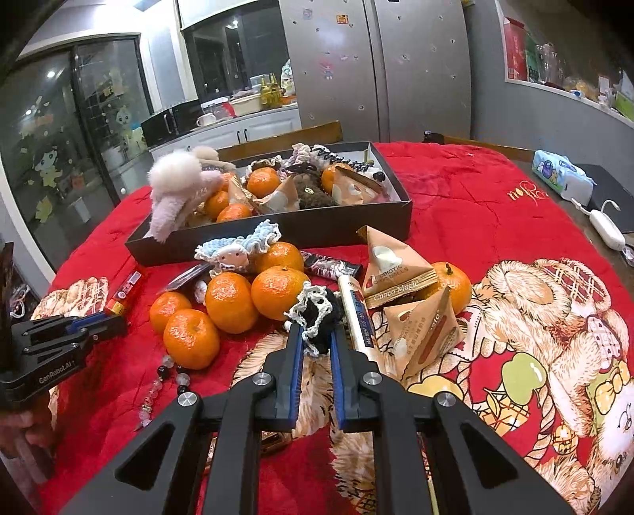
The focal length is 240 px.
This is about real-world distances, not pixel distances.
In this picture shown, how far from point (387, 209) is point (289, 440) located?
0.18m

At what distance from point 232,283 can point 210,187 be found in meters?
0.15

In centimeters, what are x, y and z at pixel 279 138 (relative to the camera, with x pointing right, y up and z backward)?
(-11.6, 40.6, -67.9)

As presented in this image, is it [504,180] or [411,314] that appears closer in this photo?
[411,314]

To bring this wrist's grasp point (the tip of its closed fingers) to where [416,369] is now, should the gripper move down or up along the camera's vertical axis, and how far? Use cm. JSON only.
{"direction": "down", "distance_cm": 1.8}

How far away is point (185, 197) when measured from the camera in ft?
0.69

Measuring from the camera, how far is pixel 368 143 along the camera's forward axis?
1.104 feet

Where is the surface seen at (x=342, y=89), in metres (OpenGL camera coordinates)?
(0.123, 0.840, -0.911)

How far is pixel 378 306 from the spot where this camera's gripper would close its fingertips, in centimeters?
5.4

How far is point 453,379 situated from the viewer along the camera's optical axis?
0.11 meters

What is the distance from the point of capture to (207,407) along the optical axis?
0.06 metres

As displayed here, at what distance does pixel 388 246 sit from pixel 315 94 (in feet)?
3.73

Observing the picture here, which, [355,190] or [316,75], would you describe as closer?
[355,190]

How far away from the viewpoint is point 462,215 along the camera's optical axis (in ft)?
0.75

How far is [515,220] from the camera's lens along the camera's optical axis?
0.21m

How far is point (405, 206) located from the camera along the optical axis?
0.612 feet

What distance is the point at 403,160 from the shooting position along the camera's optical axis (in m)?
0.36

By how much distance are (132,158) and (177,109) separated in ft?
2.13

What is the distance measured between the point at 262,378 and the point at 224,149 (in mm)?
778

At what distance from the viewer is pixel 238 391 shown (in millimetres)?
67

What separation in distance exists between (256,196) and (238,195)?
0.02 metres

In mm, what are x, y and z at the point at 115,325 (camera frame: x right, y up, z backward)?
(-179, -51, -159)

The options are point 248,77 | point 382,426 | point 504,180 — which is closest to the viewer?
point 382,426

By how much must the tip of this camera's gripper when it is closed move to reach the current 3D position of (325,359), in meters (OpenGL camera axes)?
(0.004, -0.018, -0.012)

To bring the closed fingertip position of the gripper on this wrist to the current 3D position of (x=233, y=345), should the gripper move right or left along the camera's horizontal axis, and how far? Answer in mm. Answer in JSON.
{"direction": "left", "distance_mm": 58}

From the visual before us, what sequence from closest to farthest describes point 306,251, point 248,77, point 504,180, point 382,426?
point 382,426
point 306,251
point 504,180
point 248,77
